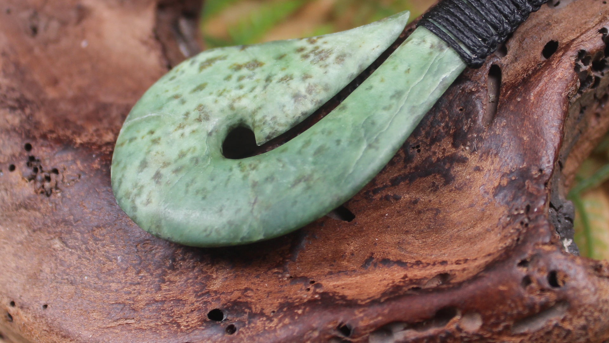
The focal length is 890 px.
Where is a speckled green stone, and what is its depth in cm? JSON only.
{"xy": [270, 105], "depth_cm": 11.3}
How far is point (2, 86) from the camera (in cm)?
12.2
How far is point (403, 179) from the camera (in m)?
0.114
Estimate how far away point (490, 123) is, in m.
0.113
